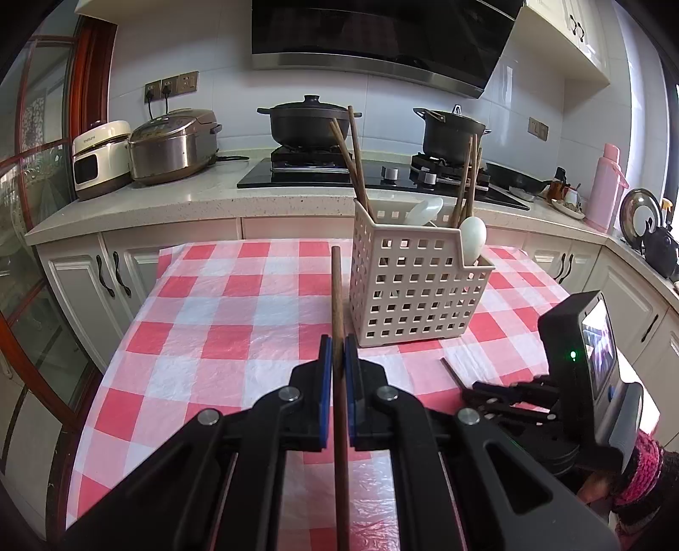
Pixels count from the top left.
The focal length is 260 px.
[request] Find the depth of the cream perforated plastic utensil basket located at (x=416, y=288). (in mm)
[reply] Approximately 249 millimeters.
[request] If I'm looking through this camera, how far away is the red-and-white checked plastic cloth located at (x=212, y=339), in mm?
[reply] Approximately 281 millimeters.
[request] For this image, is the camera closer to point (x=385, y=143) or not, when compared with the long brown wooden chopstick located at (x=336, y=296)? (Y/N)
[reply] N.
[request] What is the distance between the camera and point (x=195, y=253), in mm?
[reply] Approximately 454 millimeters.
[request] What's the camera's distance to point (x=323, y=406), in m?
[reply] Approximately 0.08 meters.
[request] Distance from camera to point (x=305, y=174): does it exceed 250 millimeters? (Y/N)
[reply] Y.
